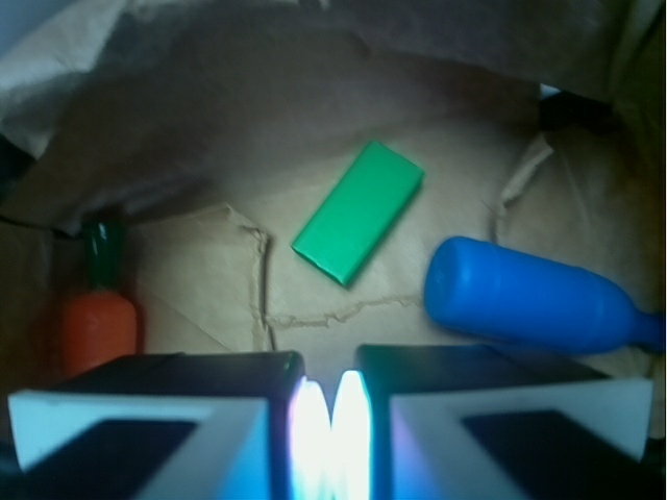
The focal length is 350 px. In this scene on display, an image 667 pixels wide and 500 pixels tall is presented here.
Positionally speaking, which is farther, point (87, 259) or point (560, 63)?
point (87, 259)

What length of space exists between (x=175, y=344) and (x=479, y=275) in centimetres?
13.0

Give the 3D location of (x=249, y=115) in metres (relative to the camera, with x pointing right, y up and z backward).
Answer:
(-0.028, 0.058, -0.140)

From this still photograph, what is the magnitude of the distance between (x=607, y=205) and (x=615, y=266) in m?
0.03

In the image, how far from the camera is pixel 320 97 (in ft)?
0.47

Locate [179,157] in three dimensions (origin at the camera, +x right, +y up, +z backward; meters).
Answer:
(-0.060, 0.042, -0.147)

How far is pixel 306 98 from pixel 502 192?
9.7 cm

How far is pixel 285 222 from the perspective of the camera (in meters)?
0.16

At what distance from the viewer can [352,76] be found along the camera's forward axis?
135 mm

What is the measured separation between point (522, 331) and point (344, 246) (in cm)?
7.4

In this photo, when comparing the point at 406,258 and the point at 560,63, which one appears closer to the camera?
the point at 560,63

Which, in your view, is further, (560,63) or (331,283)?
(331,283)

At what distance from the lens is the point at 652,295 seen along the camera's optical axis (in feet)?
0.45

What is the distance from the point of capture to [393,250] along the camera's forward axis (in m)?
0.15

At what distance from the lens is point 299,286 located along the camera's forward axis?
0.508ft

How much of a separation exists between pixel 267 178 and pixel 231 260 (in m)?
0.04

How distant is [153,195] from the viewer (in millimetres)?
161

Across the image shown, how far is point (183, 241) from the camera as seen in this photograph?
16.1 centimetres

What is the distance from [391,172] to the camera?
0.481ft

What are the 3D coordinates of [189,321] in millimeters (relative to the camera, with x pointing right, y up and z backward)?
(-58, -30, -154)

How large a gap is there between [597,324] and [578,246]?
1.70 inches
